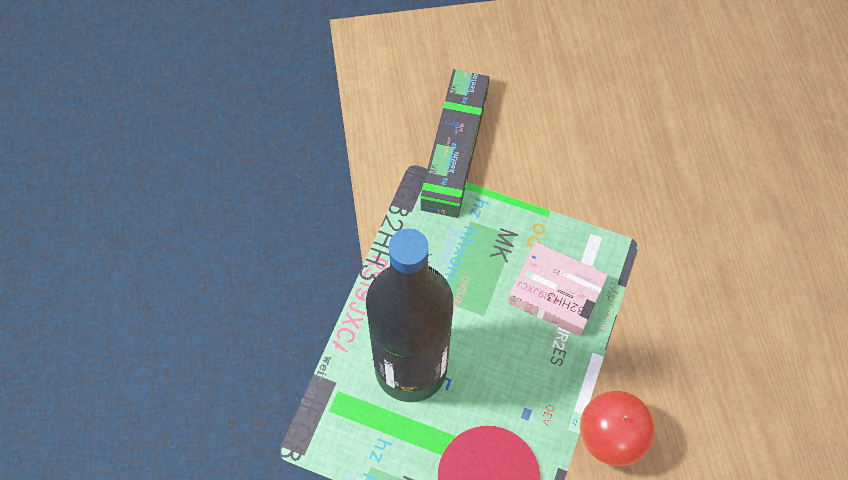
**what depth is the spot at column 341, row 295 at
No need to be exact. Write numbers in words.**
one hundred sixty-nine centimetres

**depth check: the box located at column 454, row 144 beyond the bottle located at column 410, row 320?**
yep

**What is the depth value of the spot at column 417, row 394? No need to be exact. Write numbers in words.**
ninety-three centimetres

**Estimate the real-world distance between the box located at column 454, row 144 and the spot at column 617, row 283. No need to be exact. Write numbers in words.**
twenty-four centimetres

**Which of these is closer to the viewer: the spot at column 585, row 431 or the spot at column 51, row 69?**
the spot at column 585, row 431

